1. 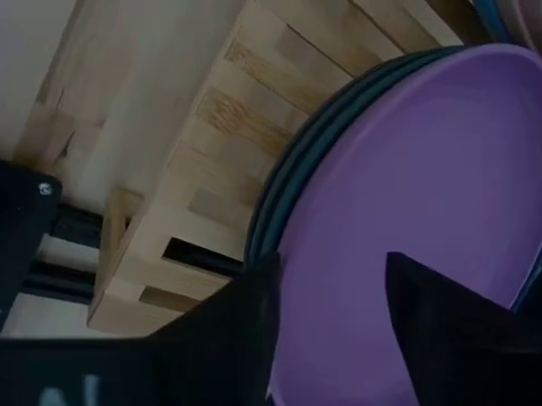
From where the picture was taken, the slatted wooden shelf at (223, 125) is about 16.5 centimetres away.
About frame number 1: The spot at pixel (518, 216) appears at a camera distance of 19.1 centimetres.
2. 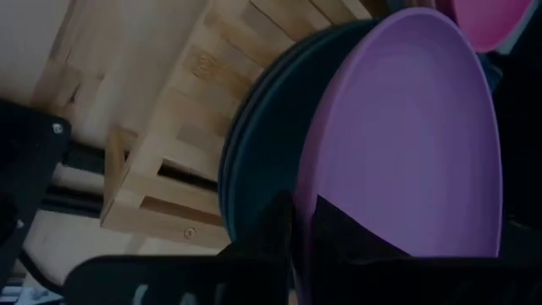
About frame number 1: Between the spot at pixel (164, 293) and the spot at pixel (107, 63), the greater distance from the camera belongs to the spot at pixel (107, 63).
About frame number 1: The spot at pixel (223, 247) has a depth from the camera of 18.5 centimetres.
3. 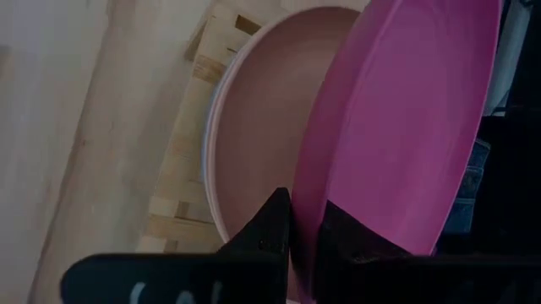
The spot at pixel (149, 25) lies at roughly 31.1 centimetres from the camera.
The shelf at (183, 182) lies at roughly 18.4 centimetres from the camera.
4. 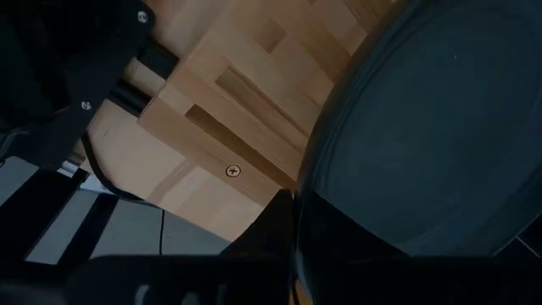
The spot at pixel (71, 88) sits 26.2 centimetres from the camera.
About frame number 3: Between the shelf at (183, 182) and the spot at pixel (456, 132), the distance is 19.4 centimetres.
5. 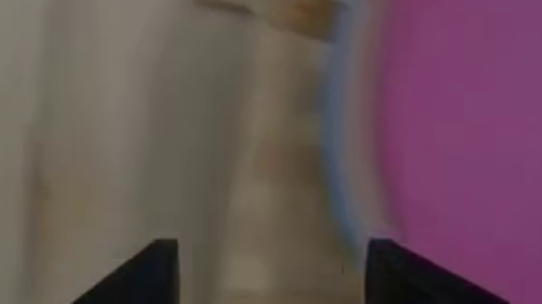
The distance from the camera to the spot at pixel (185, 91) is 38.0 centimetres.
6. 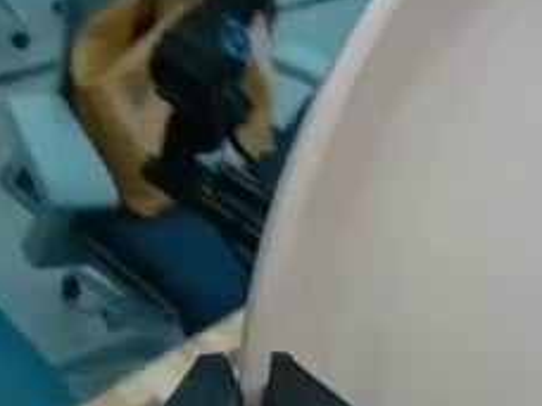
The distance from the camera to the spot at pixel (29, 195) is 109.3 centimetres.
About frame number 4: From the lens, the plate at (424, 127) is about 12.4 centimetres away.
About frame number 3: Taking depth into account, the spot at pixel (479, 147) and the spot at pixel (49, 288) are 77.7 centimetres apart.
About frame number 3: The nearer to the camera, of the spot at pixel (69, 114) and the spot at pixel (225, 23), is the spot at pixel (225, 23).
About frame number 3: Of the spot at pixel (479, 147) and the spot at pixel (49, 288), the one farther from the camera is the spot at pixel (479, 147).
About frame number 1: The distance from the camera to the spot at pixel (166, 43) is 29.6 centimetres.
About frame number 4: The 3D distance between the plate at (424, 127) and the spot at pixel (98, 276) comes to 13.1 centimetres.
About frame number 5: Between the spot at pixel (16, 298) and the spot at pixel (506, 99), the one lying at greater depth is the spot at pixel (16, 298).
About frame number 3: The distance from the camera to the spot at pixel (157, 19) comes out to 31.4 centimetres.
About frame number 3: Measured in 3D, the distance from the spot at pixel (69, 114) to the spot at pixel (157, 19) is 14.4 centimetres.
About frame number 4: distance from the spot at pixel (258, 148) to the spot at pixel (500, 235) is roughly 16.9 centimetres
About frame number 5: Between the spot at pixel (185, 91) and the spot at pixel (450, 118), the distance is 22.6 centimetres.
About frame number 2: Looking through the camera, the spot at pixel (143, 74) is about 29.7 centimetres away.
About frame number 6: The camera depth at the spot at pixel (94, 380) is 142.9 centimetres.
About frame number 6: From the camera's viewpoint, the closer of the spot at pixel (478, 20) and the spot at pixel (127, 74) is the spot at pixel (478, 20).
